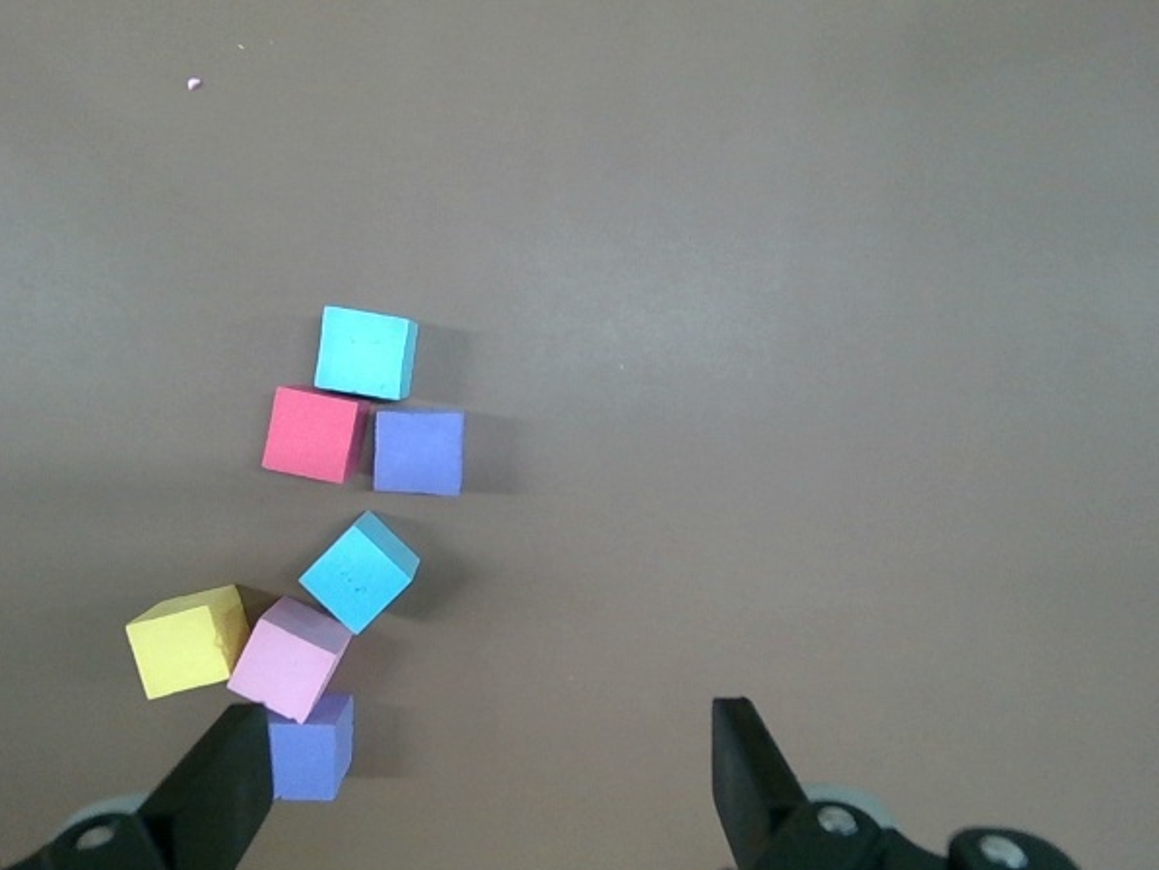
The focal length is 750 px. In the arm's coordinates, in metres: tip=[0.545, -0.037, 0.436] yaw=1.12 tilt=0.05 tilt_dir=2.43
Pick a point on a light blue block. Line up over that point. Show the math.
Light blue block: at (367, 350)
Where the gripper would land: (517, 473)
Offset right in the image ≈ -0.104 m
Offset up in the image ≈ 0.096 m
Image right, in the arm's axes = (cos(yaw), sin(yaw)) = (cos(1.12), sin(1.12)) = (0.436, 0.900)
Image up, in the arm's axes = (-sin(yaw), cos(yaw)) = (-0.900, 0.436)
Move = offset right × image right + offset up × image up = -0.104 × (0.436, 0.900) + 0.096 × (-0.900, 0.436) = (-0.132, -0.052) m
Goal = tip + move = (0.545, -0.037) + (-0.132, -0.052) = (0.413, -0.089) m
Length of the move = √((-0.132)² + (-0.052)²) = 0.142 m
Lined up already (within 0.02 m)? 0.142 ≥ 0.02, so no
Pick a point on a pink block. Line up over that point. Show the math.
Pink block: at (294, 651)
Where the gripper would land: (517, 473)
Offset right in the image ≈ -0.166 m
Offset up in the image ≈ -0.124 m
Image right, in the arm's axes = (cos(yaw), sin(yaw)) = (cos(1.12), sin(1.12)) = (0.436, 0.900)
Image up, in the arm's axes = (-sin(yaw), cos(yaw)) = (-0.900, 0.436)
Move = offset right × image right + offset up × image up = -0.166 × (0.436, 0.900) + (-0.124) × (-0.900, 0.436) = (0.039, -0.203) m
Goal = tip + move = (0.545, -0.037) + (0.039, -0.203) = (0.584, -0.240) m
Length of the move = √(0.039² + (-0.203)²) = 0.207 m
Lined up already (within 0.02 m)? 0.207 ≥ 0.02, so no
